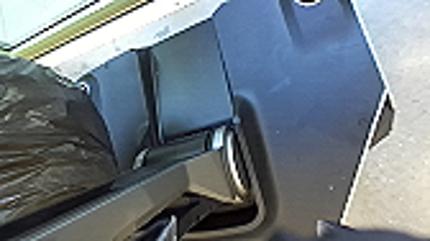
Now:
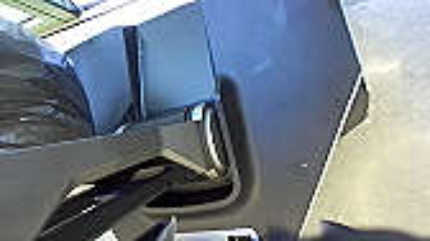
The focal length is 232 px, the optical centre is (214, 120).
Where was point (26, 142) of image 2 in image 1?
[56, 182]
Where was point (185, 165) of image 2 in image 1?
[211, 196]
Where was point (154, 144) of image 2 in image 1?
[182, 182]
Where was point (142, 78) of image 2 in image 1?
[157, 99]
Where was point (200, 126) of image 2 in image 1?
[223, 154]
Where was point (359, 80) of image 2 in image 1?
[385, 96]
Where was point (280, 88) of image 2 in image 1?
[300, 108]
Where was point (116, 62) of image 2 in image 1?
[132, 85]
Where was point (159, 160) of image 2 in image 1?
[185, 193]
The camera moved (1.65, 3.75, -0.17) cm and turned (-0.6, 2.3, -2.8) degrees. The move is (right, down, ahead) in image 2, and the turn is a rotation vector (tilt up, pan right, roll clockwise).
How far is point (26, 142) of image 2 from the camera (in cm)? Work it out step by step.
Match in image 1: (56, 182)
Lens distortion: small
Without the rotation = (56, 182) rotated by (0.6, -2.3, 2.8) degrees = (40, 173)
Disparity in y = 173 − 142 = 31 px
Pixels from centre = 173 − 120 = 53 px
Depth = (focal length × move down − pixels from centre × move ahead) / disparity = (232 × 3.75 − 53 × (-0.17)) / 31 = (870 − (-9.01)) / 31 = 879.01 / 31 = 28.4 cm
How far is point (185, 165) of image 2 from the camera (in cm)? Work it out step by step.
Match in image 1: (211, 196)
Lens distortion: small
Without the rotation = (211, 196) rotated by (0.6, -2.3, 2.8) degrees = (198, 193)
Disparity in y = 193 − 165 = 28 px
Pixels from centre = 193 − 120 = 73 px
Depth = (focal length × move down − pixels from centre × move ahead) / disparity = (232 × 3.75 − 73 × (-0.17)) / 28 = (870 − (-12.41)) / 28 = 882.41 / 28 = 31.5 cm
